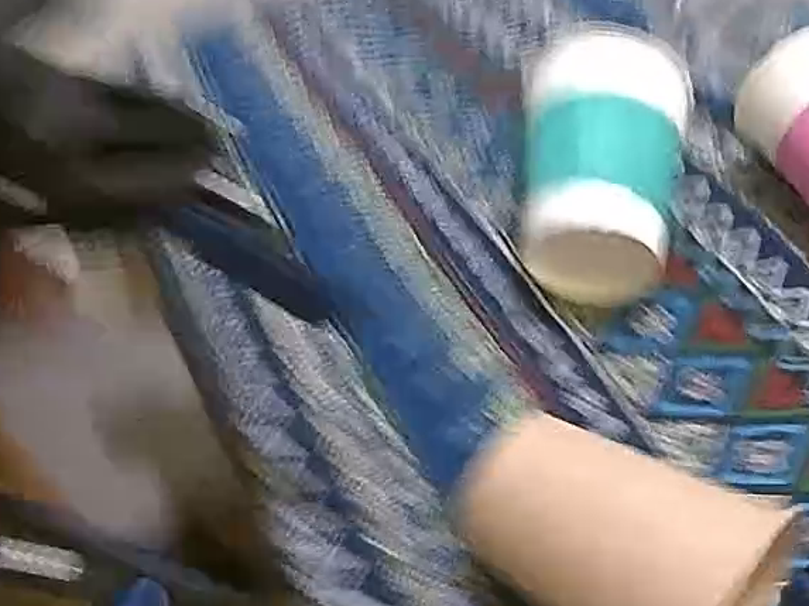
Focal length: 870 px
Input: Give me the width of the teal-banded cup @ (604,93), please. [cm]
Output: approximately 5.9cm
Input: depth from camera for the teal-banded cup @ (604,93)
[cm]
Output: approximately 31.9cm
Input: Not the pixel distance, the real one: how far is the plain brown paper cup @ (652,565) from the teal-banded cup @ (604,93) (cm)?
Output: approximately 18.6cm
